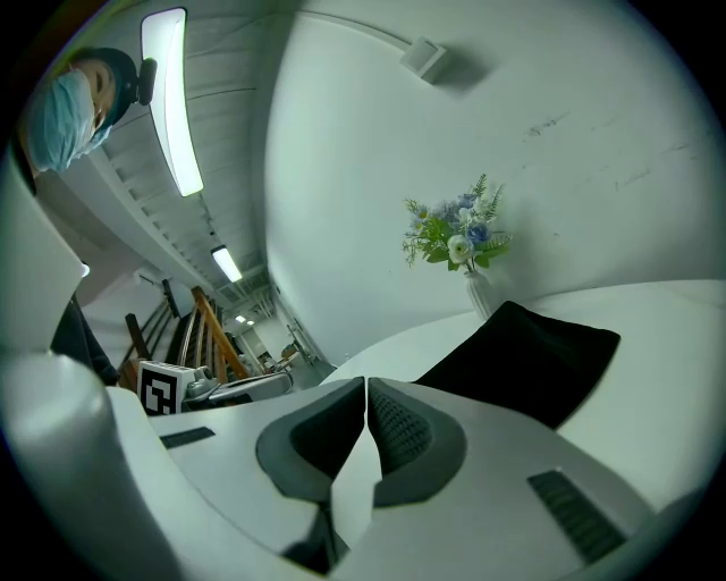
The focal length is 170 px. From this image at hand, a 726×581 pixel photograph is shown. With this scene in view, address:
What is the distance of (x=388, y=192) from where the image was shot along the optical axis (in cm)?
48.7

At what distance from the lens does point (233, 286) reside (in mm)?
3066

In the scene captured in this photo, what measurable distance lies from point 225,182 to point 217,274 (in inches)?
72.99

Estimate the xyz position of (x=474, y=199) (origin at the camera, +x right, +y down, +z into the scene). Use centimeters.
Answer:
(21.5, -18.2, 27.9)

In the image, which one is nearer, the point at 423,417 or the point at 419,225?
the point at 423,417

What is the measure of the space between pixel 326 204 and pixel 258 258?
114.15 inches

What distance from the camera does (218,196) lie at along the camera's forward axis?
1.438 metres

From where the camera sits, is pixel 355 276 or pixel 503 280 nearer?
pixel 503 280

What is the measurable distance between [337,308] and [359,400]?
1203 mm

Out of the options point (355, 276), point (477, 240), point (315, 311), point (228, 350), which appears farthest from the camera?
point (228, 350)

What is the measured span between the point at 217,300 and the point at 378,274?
387.7cm

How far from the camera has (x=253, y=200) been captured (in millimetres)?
1825

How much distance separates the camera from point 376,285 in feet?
2.532

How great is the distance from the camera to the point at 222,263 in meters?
1.978

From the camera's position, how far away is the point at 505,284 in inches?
13.96

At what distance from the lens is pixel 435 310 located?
568 millimetres

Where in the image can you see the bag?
(528, 358)

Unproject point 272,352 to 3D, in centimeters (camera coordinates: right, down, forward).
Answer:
(-212.2, 139.3, 355.6)
